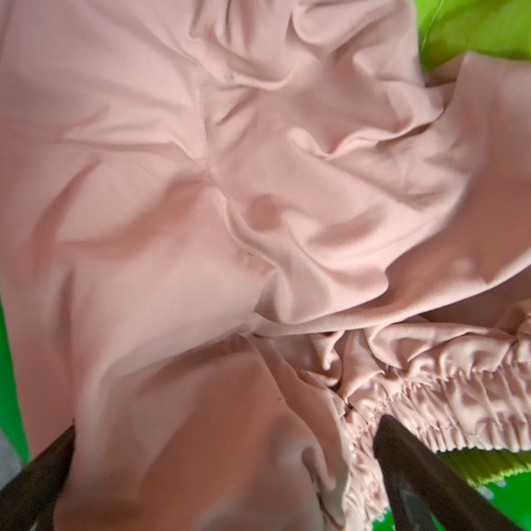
Prompt: Tell me how far into the scene the pink cloth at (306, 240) sits, measured from the camera.
Response: around 12.6 cm

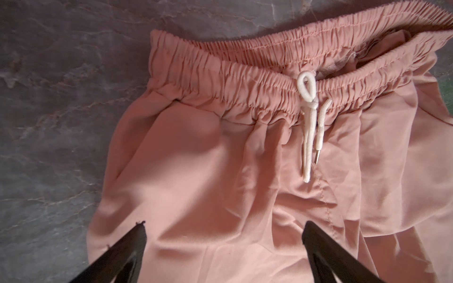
Prompt: Tell me how far into the scene the white drawstring at (309, 95) sits, measured from the camera.
Response: around 13.5 cm

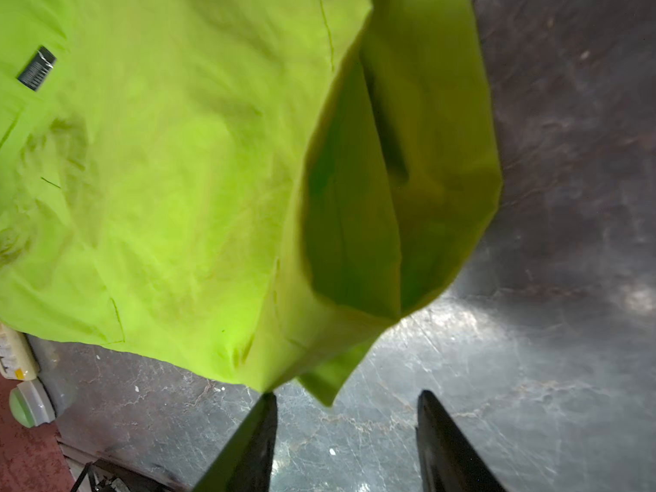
Prompt: Tell me how far into the scene the small black logo sits, measured from the camera.
Response: around 21.3 cm

